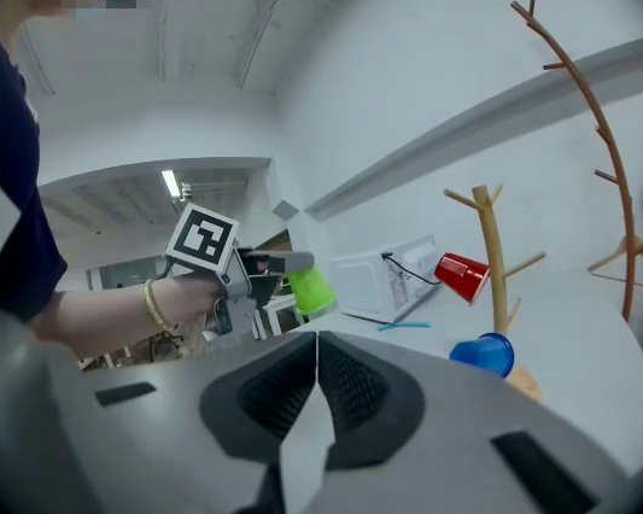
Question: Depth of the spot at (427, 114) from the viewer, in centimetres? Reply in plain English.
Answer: The photo places the spot at (427, 114) at a depth of 65.2 centimeters.

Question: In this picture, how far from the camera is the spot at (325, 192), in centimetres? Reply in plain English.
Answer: As far as I can tell, the spot at (325, 192) is 144.6 centimeters from the camera.

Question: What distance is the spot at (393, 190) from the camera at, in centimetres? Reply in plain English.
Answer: The spot at (393, 190) sits 108.7 centimeters from the camera.

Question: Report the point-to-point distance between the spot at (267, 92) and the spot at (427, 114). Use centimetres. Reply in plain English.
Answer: The distance from the spot at (267, 92) to the spot at (427, 114) is 214.7 centimeters.

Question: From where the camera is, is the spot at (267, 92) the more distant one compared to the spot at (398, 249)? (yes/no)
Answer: yes

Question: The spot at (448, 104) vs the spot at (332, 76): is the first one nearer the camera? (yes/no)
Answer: yes

